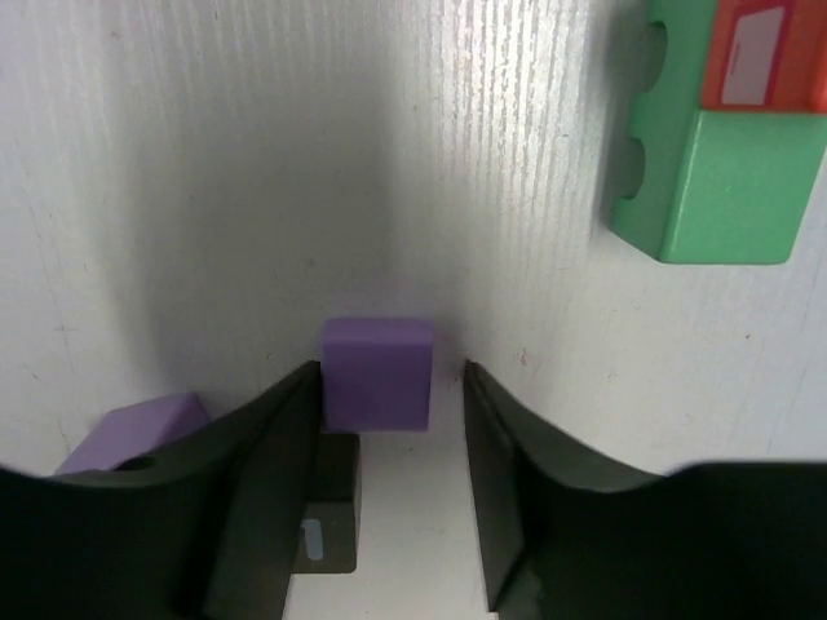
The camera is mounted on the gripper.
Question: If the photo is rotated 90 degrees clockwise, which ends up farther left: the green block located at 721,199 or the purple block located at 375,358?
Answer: the purple block

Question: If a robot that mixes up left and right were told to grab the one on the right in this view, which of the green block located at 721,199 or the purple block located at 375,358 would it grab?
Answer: the purple block

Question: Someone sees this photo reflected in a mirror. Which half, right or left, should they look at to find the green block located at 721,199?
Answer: left

